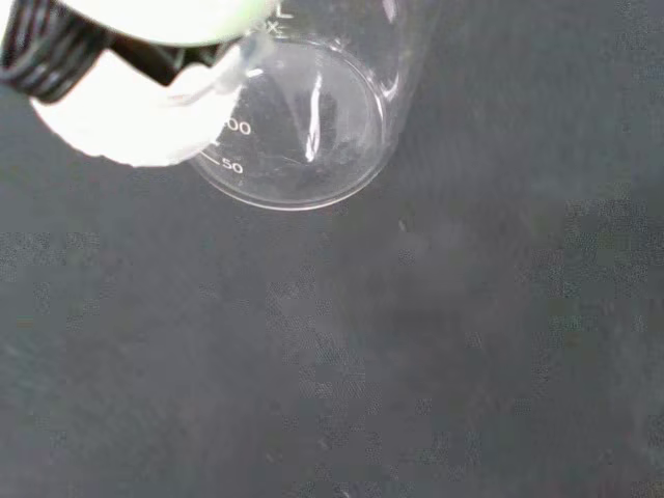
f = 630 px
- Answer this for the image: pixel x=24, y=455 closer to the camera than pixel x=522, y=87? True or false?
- true
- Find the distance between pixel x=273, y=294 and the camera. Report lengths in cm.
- about 19.8 cm
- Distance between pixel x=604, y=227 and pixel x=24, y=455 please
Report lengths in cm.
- about 19.0 cm
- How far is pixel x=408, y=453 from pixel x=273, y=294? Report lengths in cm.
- about 6.2 cm
